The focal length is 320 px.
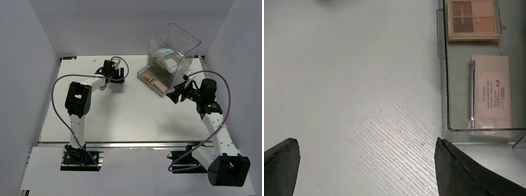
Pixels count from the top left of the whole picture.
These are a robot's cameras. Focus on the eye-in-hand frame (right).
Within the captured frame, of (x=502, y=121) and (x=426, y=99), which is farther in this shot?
(x=426, y=99)

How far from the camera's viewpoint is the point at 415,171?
0.355 metres

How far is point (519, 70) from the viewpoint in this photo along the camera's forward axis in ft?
1.326

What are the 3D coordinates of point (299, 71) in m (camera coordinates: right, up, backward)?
(-0.128, 0.036, -0.417)

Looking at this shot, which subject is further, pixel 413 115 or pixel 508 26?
pixel 508 26

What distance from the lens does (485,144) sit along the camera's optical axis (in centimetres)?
36.7

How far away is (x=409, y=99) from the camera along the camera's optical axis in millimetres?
394

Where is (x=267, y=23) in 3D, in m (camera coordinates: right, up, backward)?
(-0.186, 0.108, -0.453)

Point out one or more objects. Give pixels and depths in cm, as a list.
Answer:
- pulled-out drawer [485,130]: 35.0 cm

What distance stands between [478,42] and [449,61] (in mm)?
48

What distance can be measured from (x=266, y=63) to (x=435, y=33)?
9.24 inches

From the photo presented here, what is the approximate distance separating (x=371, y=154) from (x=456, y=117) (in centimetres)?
11.2

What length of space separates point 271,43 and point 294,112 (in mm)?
116

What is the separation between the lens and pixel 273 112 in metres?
0.391

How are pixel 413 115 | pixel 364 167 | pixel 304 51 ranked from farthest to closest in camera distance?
pixel 304 51 > pixel 413 115 > pixel 364 167

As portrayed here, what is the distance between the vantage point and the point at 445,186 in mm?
129

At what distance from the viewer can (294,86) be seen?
0.407m

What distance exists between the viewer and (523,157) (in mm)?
358
